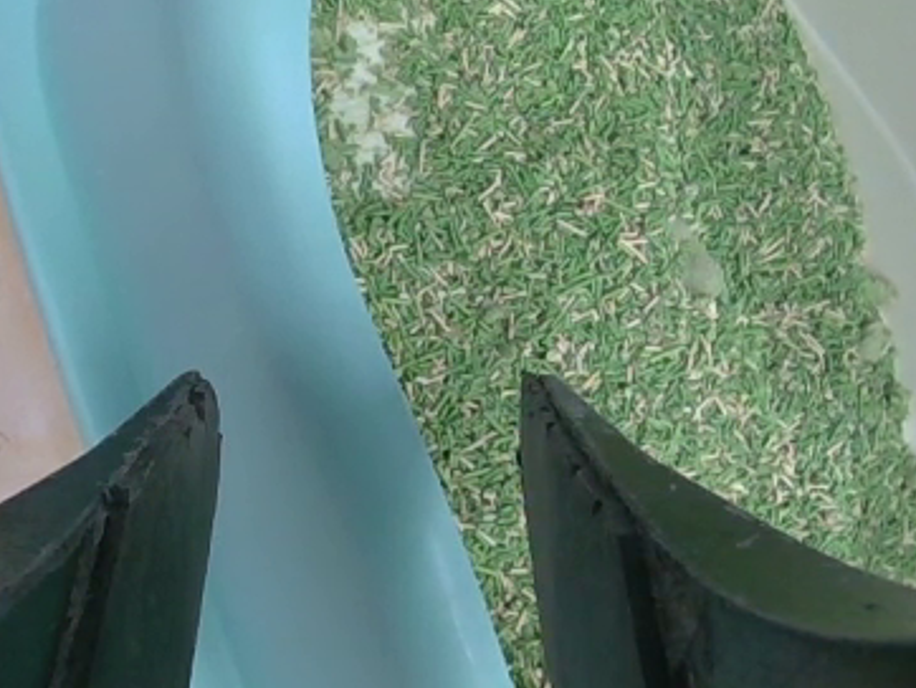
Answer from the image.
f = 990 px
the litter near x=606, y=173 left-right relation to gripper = Right.
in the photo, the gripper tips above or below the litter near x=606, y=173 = Below.
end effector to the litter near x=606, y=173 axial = 17.2 cm.
